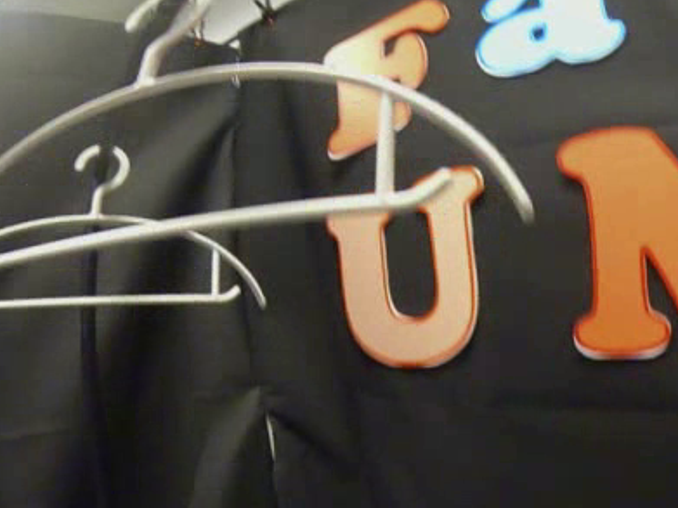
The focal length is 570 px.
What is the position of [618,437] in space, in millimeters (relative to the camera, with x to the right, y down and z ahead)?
(338, 242, 574)

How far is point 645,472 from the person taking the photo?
1.758 ft

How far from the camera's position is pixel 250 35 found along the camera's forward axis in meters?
1.44

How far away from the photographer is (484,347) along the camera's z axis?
0.75 meters

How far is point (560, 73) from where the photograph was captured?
72.3 centimetres

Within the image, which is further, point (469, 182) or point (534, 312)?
point (469, 182)

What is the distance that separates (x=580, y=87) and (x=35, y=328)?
980 millimetres

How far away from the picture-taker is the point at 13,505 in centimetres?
81.9

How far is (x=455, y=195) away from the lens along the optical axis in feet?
2.71

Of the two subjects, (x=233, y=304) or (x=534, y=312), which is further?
(x=233, y=304)

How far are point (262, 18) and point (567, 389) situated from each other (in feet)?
4.32

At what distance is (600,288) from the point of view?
63.0 centimetres

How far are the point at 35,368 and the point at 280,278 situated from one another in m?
0.51

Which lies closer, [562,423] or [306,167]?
[562,423]

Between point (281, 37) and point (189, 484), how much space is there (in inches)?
45.76

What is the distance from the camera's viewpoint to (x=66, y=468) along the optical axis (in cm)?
86.1

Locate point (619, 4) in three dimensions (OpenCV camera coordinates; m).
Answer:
(0.363, -0.452, 0.667)
